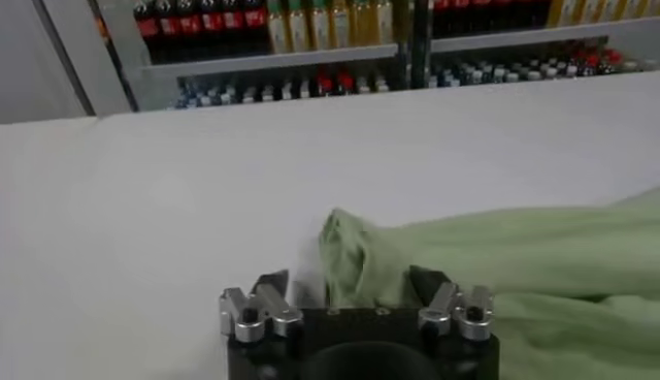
- dist the surface at column 170, row 247 to the surface at column 24, row 217: 18.1 cm
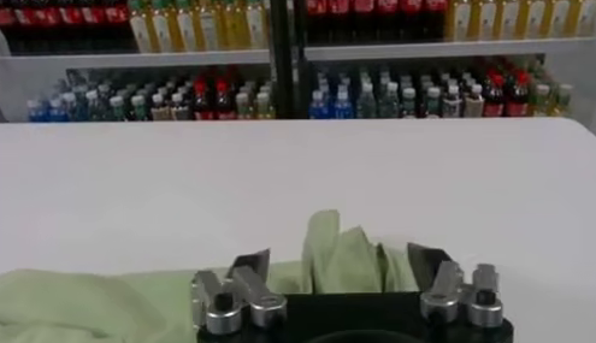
- dist the surface at column 136, row 64 to the surface at column 559, row 92: 137.1 cm
